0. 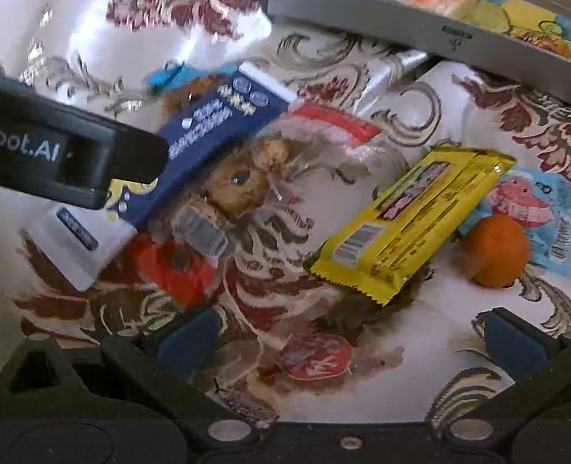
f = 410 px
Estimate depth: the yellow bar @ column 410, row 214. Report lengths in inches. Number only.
7.2

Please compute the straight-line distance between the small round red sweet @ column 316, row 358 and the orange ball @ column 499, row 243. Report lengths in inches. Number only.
4.2

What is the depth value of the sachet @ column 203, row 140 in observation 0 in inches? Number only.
8.4

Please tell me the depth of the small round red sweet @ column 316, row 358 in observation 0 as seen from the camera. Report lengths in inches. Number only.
5.5

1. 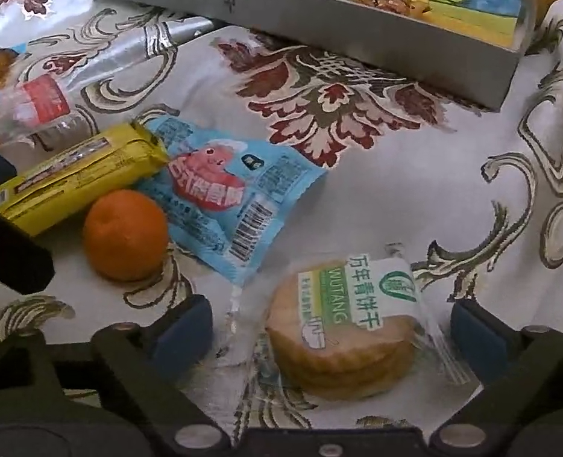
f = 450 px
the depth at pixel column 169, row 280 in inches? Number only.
6.9

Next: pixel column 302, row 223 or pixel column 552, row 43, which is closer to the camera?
pixel column 302, row 223

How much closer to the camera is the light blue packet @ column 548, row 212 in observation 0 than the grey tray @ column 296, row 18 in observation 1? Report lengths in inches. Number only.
1.6

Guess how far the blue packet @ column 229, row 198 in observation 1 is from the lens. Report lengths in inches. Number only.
7.6

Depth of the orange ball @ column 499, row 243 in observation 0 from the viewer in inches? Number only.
7.1

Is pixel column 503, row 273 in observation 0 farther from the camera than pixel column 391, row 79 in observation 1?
no

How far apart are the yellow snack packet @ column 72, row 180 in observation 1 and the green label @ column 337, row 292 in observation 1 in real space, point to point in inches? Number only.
4.7

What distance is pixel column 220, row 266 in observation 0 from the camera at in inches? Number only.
7.0

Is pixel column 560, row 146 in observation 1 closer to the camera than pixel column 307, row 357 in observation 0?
no

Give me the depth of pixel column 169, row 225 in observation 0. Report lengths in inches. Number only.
7.5

